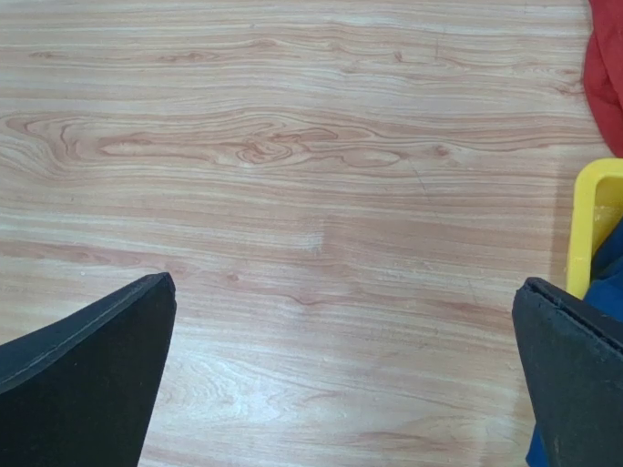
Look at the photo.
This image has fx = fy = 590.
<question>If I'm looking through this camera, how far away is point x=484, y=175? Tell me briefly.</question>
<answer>Roughly 0.415 m.</answer>
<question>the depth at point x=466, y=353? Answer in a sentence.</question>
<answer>I'd estimate 0.398 m.</answer>
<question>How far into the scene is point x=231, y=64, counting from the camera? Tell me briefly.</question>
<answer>Roughly 0.488 m.</answer>
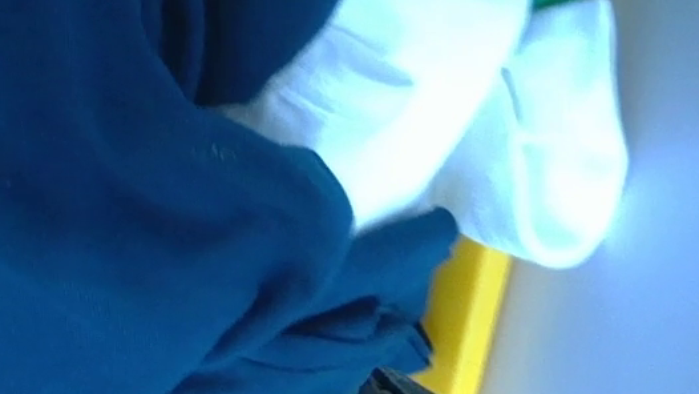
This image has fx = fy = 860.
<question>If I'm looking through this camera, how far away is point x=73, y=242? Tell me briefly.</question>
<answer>Roughly 0.150 m.</answer>
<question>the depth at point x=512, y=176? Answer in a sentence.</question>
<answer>I'd estimate 0.250 m.</answer>
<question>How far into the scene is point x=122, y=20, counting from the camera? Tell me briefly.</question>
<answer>Roughly 0.145 m.</answer>
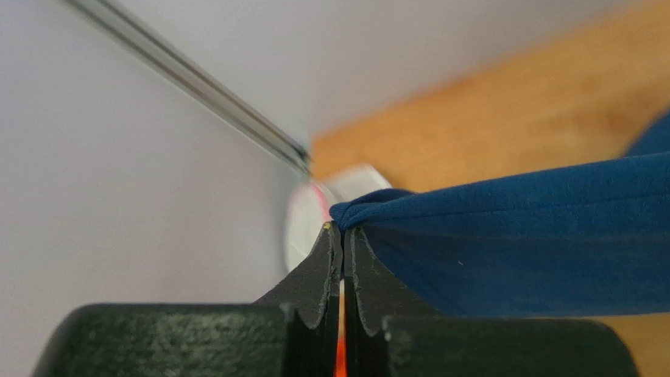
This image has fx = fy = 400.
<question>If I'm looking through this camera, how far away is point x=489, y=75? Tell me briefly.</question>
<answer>Roughly 0.544 m.</answer>
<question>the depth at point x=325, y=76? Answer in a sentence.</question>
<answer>I'd estimate 0.582 m.</answer>
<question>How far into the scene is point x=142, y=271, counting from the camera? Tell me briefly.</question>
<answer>Roughly 0.439 m.</answer>
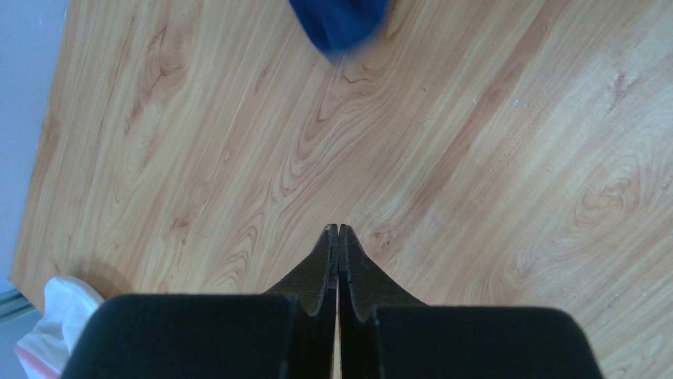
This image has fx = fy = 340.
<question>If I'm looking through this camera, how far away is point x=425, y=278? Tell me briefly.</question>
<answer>Roughly 0.284 m.</answer>
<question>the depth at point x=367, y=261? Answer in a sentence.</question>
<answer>I'd estimate 0.103 m.</answer>
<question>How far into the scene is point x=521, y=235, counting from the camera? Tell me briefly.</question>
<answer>Roughly 0.252 m.</answer>
